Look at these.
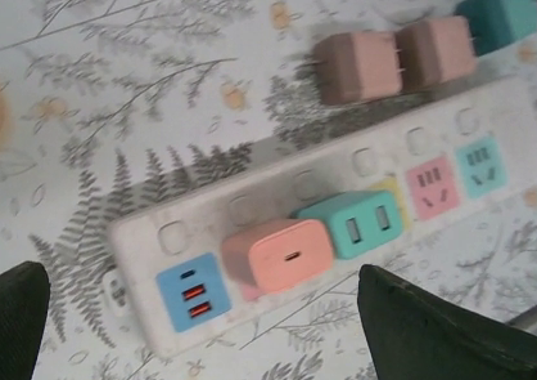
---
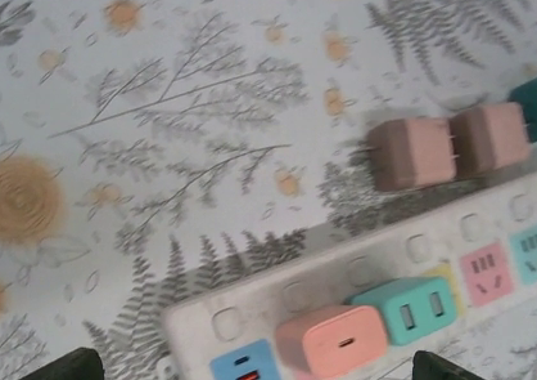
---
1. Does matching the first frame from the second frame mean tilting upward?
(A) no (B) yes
(A) no
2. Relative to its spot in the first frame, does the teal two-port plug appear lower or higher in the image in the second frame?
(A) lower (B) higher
(A) lower
